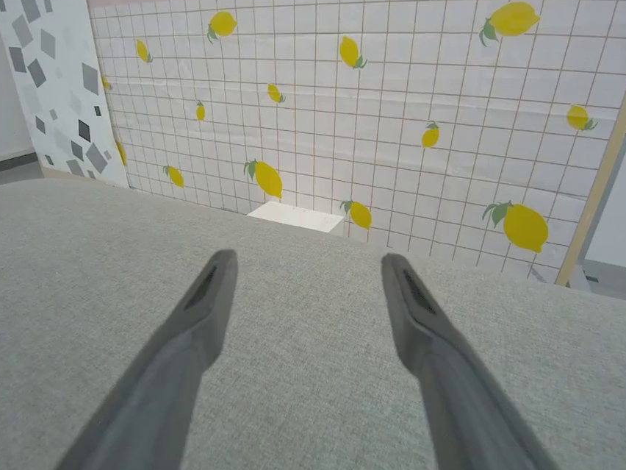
sensor-to-tiled wall seen at (378,112) distance: 745 millimeters
the spot at pixel (151,6) depth estimate: 865 millimeters
the spot at pixel (19,253) camera distance: 284 millimeters
deeper of the spot at pixel (300,323) and the spot at pixel (436,215): The spot at pixel (436,215)
